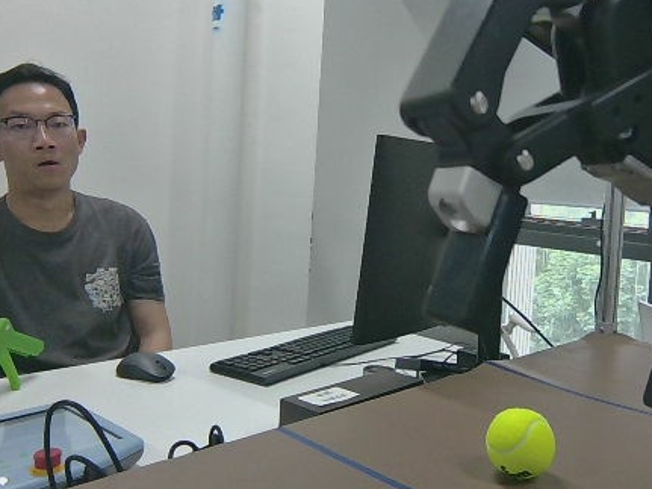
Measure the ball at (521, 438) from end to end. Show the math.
Actual span ≈ 6.6 cm
Opposite edges: (521, 408), (521, 479)
Apparent span = 479 − 408 = 71 px
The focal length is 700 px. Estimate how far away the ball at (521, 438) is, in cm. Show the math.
Distance = focal length × actual span / apparent span = 700 × 6.6 / 71 = 65.1 cm
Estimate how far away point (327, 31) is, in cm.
242.2
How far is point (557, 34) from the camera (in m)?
0.20
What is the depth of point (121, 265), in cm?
159.1
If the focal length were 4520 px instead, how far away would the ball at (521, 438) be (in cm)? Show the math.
Distance = focal length × actual span / apparent span = 4520 × 6.6 / 71 = 420.2 cm
